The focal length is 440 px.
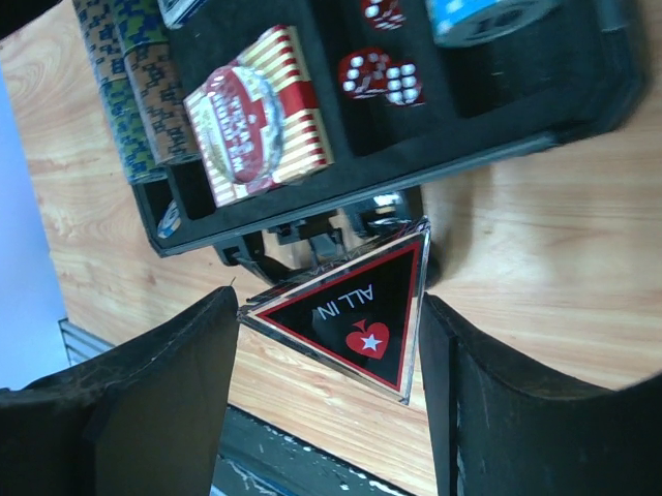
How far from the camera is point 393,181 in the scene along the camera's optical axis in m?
0.183

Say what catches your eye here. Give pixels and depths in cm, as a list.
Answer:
- red striped card deck (304, 126): 19.9 cm

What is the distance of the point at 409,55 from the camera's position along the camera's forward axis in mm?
177

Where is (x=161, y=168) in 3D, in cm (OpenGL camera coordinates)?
(-11.8, 5.5, -31.3)

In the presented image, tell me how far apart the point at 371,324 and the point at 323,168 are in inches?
3.60

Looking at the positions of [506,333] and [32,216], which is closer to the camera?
[506,333]

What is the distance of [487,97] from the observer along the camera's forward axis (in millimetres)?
165

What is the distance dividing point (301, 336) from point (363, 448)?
0.221 metres

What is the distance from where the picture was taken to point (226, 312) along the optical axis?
0.430 ft

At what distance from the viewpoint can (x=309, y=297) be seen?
139mm

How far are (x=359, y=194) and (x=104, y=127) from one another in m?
0.395

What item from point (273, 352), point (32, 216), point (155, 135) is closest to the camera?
point (155, 135)

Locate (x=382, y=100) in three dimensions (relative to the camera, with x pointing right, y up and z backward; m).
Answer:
(0.023, 0.065, -0.194)

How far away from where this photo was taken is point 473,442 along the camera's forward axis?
81 mm

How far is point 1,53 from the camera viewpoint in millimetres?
651

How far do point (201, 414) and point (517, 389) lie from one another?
0.077 meters

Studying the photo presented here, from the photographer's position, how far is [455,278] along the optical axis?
0.776 ft

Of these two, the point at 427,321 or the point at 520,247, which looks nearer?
the point at 427,321
